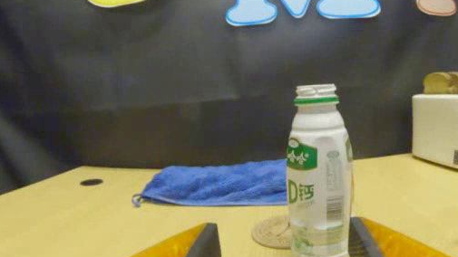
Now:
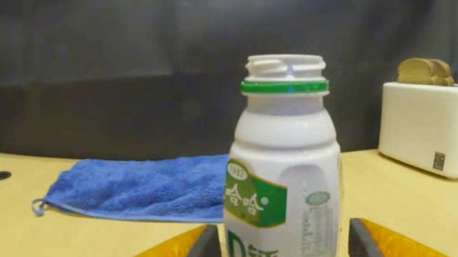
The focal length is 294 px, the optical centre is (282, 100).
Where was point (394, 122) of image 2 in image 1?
[422, 128]
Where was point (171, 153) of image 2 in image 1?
[241, 159]
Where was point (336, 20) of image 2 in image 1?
[367, 45]
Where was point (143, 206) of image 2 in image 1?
[222, 195]
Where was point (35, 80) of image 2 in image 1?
[120, 104]
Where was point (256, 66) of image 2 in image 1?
[299, 91]
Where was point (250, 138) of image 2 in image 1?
[297, 128]
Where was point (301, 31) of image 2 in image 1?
[340, 57]
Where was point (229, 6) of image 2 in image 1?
[279, 41]
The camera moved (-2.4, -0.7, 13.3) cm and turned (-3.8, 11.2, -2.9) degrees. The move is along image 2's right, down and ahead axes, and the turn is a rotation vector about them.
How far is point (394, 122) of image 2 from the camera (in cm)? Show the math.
Match in image 1: (422, 128)
Lens distortion: too large to triangulate
Estimated depth ≈ 55.3 cm
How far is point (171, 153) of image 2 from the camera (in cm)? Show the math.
Match in image 1: (241, 159)
Lens distortion: too large to triangulate
Estimated depth ≈ 53.2 cm
